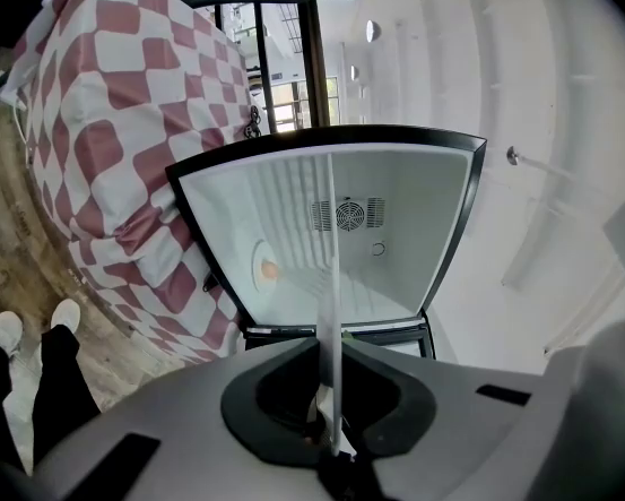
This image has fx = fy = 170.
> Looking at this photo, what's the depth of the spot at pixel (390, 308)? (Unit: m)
0.392 m.
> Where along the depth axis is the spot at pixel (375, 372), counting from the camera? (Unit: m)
0.058 m.
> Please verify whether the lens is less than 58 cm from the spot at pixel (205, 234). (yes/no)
Yes.
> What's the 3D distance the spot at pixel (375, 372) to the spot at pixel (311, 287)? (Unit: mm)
437 mm.
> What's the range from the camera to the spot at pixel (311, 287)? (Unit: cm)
49.0 cm.
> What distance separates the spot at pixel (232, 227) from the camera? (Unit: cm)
33.3 cm.
